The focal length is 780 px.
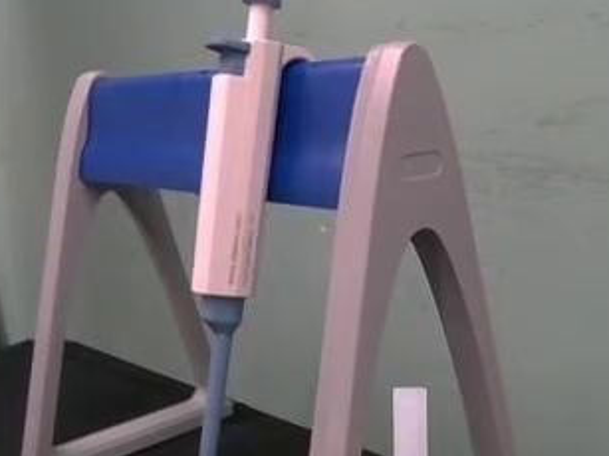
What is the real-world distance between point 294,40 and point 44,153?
66.2 centimetres

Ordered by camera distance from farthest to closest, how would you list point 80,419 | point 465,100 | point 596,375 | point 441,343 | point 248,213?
point 441,343
point 465,100
point 596,375
point 80,419
point 248,213

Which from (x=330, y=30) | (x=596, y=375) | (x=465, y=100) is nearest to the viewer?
(x=596, y=375)

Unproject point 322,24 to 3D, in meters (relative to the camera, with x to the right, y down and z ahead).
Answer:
(0.021, -0.224, 0.869)

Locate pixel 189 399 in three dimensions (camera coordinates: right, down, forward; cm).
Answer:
(-9.6, 14.5, 66.6)

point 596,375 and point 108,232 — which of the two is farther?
point 108,232

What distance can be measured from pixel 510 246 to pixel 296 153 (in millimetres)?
433

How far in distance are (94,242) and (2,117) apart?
0.344m

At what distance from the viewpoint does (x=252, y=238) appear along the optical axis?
1.204 ft

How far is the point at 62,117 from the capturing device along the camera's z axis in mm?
1322

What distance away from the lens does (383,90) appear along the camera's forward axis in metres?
0.320

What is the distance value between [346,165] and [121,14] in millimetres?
901

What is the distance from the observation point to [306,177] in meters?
0.361

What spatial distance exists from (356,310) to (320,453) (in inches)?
2.52

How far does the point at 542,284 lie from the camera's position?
726 mm

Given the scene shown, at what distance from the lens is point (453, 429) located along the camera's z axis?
81.9 centimetres

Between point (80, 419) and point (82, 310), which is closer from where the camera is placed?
point (80, 419)

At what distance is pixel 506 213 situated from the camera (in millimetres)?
742

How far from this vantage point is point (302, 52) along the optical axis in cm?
37.8

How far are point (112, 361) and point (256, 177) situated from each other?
46.4 cm

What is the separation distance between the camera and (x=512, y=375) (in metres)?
0.768

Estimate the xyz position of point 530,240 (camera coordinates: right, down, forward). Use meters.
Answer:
(0.215, 0.012, 0.727)

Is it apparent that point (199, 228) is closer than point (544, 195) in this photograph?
Yes
